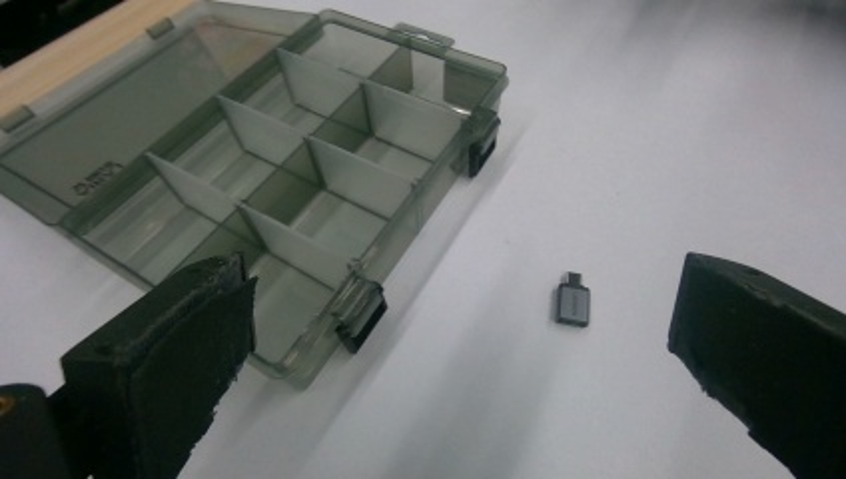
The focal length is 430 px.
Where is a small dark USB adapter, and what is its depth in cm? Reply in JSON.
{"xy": [573, 294], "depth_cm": 20.4}
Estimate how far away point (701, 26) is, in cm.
33.2
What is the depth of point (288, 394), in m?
0.189
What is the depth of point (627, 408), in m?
0.183
